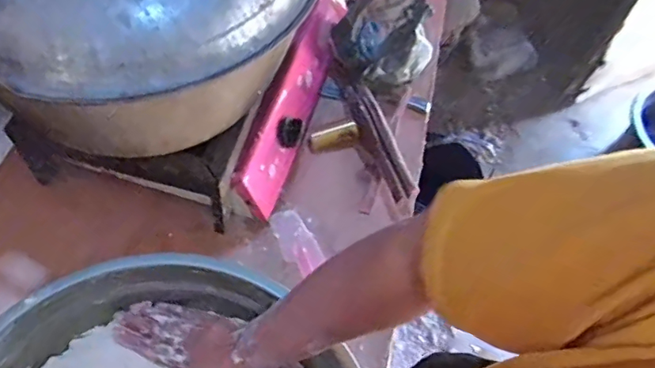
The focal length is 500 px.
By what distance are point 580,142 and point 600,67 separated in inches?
11.19

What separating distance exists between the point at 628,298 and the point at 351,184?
0.613 m

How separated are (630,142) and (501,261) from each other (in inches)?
83.39

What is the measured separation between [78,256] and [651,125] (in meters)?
2.014

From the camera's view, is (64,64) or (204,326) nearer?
(64,64)

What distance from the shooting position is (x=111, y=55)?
1.435ft

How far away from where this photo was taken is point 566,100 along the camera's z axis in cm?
231.5

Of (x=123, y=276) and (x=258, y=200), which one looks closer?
(x=123, y=276)

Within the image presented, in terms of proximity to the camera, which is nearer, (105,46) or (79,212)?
(105,46)

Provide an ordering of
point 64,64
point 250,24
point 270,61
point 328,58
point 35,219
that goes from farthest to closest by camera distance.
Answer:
1. point 328,58
2. point 35,219
3. point 270,61
4. point 250,24
5. point 64,64

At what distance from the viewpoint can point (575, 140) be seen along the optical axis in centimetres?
209.5

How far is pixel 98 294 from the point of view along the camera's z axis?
52.4cm

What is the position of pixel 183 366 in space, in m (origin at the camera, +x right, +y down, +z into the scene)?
(-0.152, 0.192, 0.503)

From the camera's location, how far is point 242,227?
747 mm

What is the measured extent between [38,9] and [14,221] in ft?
1.317

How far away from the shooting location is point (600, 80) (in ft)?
7.252

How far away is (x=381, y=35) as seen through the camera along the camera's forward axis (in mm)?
897

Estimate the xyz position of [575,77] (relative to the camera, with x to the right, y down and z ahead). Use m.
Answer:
(0.992, -0.428, 2.262)

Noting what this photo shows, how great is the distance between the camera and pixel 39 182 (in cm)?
72.4

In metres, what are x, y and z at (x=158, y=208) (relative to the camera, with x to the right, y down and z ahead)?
(-0.260, 0.038, 0.743)

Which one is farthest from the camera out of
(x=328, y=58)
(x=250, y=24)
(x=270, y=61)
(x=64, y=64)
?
(x=328, y=58)

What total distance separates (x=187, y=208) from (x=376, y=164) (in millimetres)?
301

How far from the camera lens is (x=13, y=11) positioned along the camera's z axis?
1.422ft
